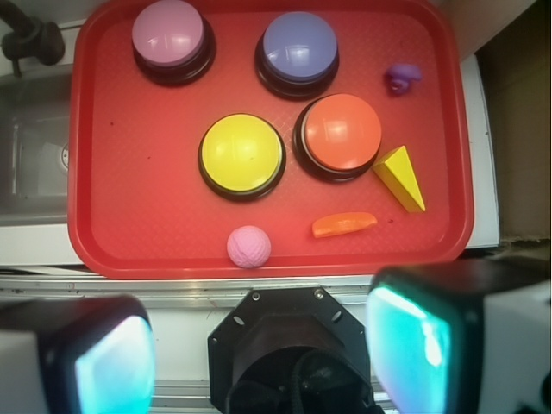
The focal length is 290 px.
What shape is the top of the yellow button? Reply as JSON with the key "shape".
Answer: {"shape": "round"}
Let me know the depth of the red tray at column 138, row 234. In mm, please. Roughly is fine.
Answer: The red tray at column 138, row 234 sits about 285 millimeters away.
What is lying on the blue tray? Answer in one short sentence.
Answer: The tray is red, not blue, and it holds four buttons and a few small objects.
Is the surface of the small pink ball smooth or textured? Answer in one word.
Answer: Textured
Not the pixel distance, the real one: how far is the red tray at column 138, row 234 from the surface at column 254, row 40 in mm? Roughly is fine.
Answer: Roughly 235 millimeters in a straight line.
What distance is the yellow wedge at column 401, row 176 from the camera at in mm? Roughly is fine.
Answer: That's 263 millimeters.
